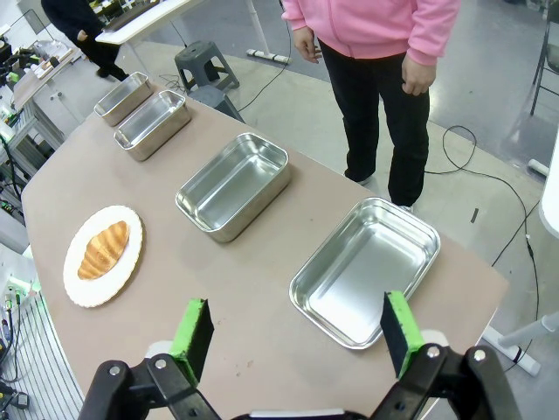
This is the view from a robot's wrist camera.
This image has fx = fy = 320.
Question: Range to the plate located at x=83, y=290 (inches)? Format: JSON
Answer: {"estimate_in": 20.3}

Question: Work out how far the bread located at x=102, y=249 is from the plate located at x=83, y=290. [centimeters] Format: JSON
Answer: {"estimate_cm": 9.3}

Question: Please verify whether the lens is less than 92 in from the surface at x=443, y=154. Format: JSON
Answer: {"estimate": true}

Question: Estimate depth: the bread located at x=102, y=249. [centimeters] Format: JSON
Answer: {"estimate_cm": 52.6}

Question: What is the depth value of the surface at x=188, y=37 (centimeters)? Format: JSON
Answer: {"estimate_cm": 320.5}

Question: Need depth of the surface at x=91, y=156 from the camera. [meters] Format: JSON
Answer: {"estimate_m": 0.778}

